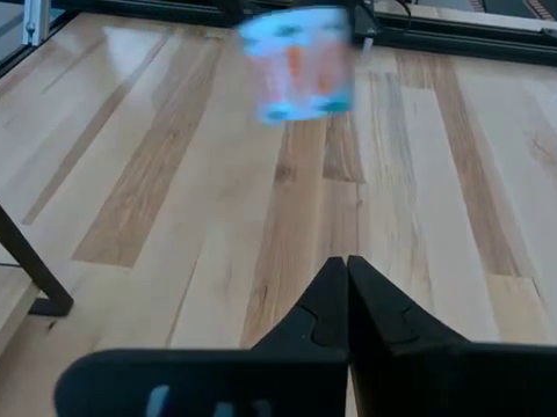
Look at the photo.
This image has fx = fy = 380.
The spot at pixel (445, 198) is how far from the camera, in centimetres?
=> 33.3 cm.
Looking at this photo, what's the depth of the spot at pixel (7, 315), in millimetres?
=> 200 mm.
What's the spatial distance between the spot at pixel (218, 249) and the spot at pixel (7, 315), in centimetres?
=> 13.0 cm.
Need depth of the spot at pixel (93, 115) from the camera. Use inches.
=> 15.4 in.
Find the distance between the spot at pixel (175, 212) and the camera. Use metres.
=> 0.309 m.
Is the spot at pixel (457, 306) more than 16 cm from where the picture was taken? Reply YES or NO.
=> YES.
